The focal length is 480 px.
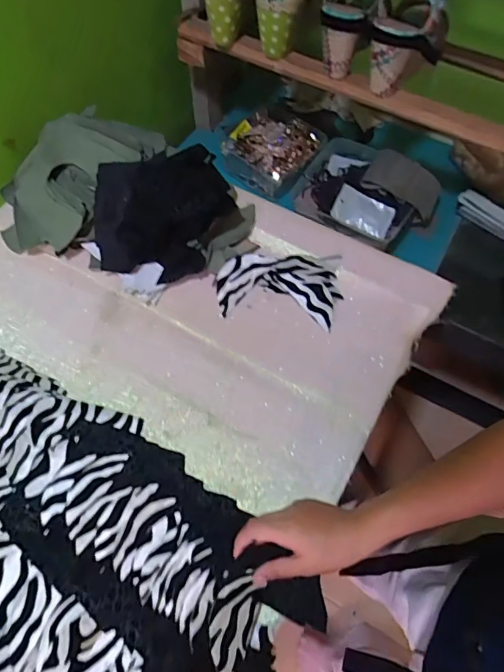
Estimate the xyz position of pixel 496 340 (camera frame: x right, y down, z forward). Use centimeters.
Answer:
(38.7, 0.7, 74.8)

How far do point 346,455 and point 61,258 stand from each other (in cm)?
46.6

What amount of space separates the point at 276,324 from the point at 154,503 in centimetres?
26.3

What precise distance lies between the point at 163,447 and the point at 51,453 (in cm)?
12.2

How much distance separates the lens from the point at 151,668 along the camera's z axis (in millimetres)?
433

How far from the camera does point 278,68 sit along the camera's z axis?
28.30 inches

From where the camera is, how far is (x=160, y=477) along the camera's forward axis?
53.3cm

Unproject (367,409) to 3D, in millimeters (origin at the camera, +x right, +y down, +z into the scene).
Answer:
(141, 90, 583)

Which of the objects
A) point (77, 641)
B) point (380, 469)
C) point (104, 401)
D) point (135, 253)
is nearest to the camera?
point (77, 641)

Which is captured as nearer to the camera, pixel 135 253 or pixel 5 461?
pixel 5 461

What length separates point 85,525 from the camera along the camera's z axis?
1.639 ft

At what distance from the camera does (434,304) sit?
640 millimetres

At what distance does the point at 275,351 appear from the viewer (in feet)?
2.011

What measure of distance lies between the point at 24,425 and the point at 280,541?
314 mm

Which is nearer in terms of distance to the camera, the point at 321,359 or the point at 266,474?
the point at 266,474

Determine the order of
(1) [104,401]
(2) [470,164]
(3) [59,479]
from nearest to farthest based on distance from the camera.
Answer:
(3) [59,479]
(1) [104,401]
(2) [470,164]

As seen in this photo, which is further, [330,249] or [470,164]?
[470,164]

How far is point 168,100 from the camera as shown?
0.957 metres

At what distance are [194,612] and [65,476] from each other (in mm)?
195

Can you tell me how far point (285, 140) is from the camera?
87.6cm

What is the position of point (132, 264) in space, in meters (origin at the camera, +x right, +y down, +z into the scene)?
(-0.159, -0.096, 0.641)

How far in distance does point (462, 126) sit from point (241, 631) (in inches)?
26.22

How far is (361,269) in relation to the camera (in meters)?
0.654
